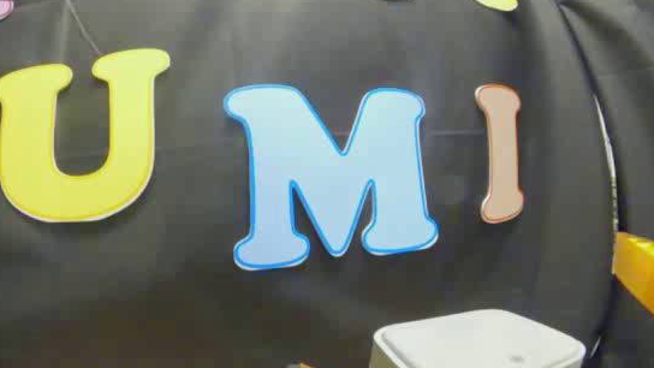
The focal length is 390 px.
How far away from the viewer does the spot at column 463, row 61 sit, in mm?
633 mm

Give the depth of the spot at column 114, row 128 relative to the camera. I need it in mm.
523 mm

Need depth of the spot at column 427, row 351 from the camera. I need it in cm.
42.1 cm

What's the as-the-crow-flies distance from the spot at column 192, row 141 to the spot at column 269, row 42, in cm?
22.3 cm

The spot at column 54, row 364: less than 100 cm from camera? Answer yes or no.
yes

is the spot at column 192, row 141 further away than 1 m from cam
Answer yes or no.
no

